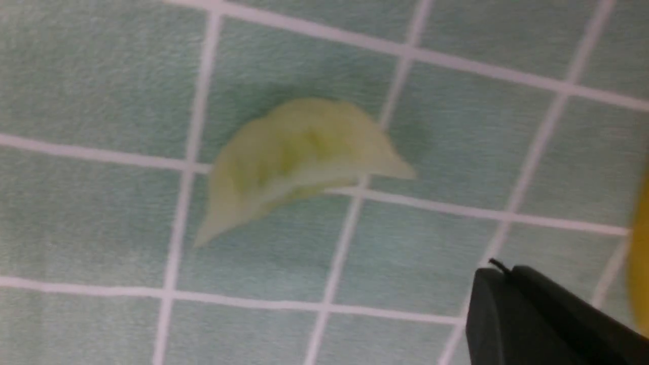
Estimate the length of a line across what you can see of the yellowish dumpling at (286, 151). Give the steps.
Real size ~ 2.7 cm
Edges: (273, 109), (301, 198)
Apparent size = sqrt((301 - 273)**2 + (198 - 109)**2) = 93 px
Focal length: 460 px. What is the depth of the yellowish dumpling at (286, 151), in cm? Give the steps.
Distance from the camera = focal length * real size / apparent size = 460 * 2.7 / 93 = 13.4 cm
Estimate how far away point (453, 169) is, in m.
0.141
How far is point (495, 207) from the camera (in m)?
0.149
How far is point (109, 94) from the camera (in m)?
0.119
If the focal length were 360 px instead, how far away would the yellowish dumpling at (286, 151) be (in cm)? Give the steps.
Distance from the camera = focal length * real size / apparent size = 360 * 2.7 / 93 = 10.5 cm
